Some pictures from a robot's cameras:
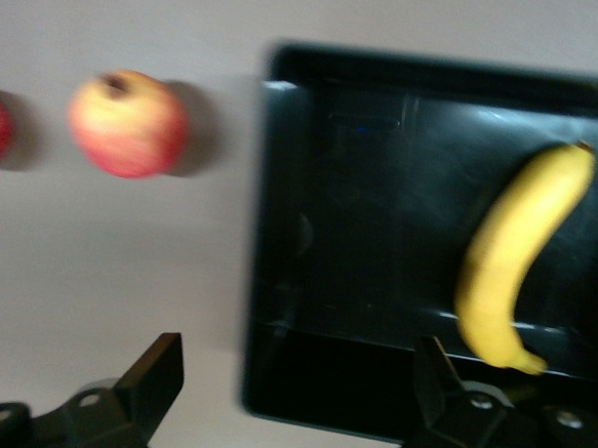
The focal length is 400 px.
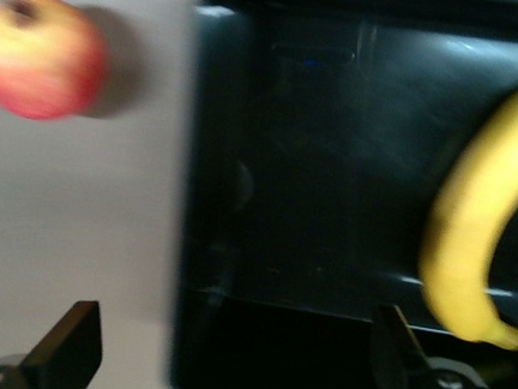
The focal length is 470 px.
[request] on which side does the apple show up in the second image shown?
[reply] left
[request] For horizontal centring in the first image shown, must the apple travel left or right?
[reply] right
